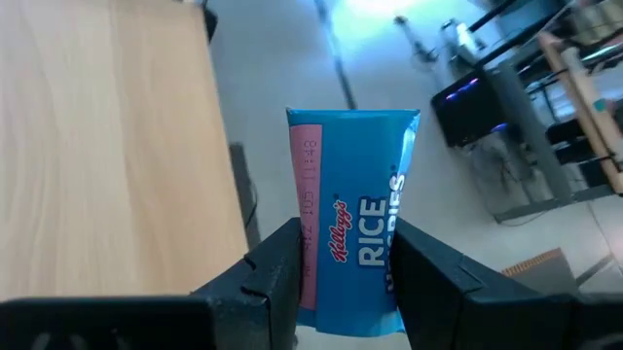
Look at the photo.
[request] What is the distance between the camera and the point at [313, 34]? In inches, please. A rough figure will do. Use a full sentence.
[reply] In camera coordinates, the point at [313, 34] has a depth of 87 inches.
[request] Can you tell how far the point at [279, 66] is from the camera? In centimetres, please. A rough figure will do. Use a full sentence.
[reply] The point at [279, 66] is at a depth of 190 centimetres.
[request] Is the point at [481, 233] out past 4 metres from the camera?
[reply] Nope.
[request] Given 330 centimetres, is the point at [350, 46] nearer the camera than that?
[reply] Yep.
